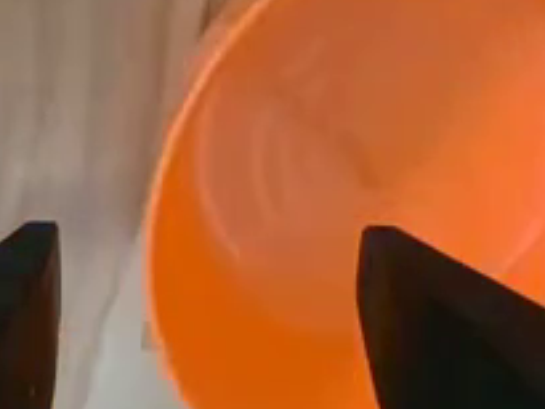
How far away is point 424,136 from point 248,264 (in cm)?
4.9

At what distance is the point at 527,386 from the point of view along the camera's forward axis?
7.5cm

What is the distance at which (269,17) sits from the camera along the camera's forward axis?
0.177 meters

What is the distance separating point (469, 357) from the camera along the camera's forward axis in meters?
0.084

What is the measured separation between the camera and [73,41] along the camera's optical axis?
16.8cm

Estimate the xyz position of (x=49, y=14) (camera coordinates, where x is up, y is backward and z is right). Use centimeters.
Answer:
(3.8, -16.5, -4.4)

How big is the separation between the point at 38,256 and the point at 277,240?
10.9 centimetres

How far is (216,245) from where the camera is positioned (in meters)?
0.191

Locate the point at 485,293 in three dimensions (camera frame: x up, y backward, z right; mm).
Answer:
(-9, -91, 21)

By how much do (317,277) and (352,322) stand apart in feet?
0.053

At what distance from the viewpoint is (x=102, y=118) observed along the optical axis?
0.580ft

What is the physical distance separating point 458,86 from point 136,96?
7.2 centimetres

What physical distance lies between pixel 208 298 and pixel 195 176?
1.02 inches

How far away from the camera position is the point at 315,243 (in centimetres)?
20.0

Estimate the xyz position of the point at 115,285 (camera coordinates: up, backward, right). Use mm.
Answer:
(-18, -194, -36)

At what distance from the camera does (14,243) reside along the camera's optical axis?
9.5 cm

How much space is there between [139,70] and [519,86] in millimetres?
87

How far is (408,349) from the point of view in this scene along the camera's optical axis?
0.096 metres
